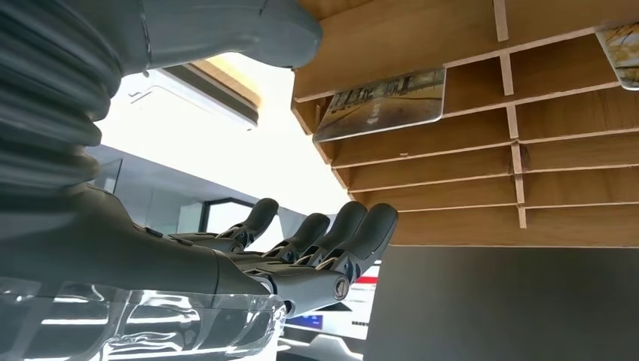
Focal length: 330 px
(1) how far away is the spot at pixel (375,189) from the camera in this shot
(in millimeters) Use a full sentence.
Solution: Relative to the camera, the spot at pixel (375,189) sits at a depth of 207 millimeters.
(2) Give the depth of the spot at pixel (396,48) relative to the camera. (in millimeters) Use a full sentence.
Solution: The spot at pixel (396,48) appears at a camera distance of 143 millimeters.
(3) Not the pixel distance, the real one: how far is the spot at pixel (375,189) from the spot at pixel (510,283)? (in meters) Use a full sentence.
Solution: The direct distance between the spot at pixel (375,189) and the spot at pixel (510,283) works out to 0.156 meters.
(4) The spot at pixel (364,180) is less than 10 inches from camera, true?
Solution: Yep
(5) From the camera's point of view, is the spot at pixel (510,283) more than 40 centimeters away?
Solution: Nope
